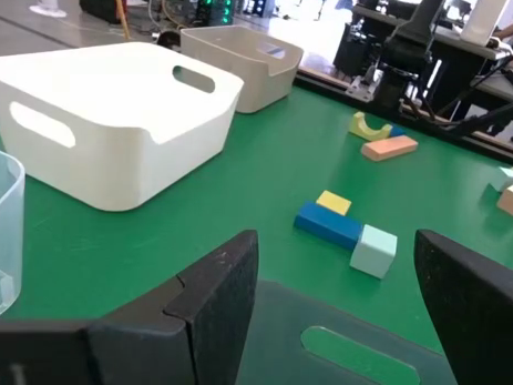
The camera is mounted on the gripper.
Question: Is the gripper's left side, from the camera's view, the side facing the pale mint block at (375,250)?
(A) yes
(B) no
Answer: (B)

Question: Would the pale mint block at (375,250) be on the left or right hand side of a person looking over the camera's shoulder?
(A) right
(B) left
Answer: (A)

